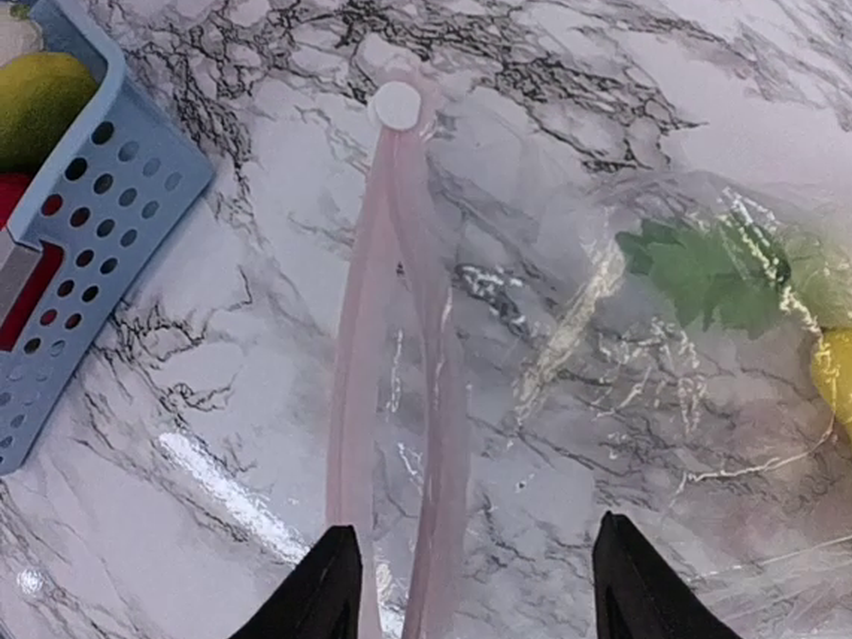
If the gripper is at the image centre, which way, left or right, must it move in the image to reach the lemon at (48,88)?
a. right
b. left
b
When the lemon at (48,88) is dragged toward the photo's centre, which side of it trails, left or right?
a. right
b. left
b
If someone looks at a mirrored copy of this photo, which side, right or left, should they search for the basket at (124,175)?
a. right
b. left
a
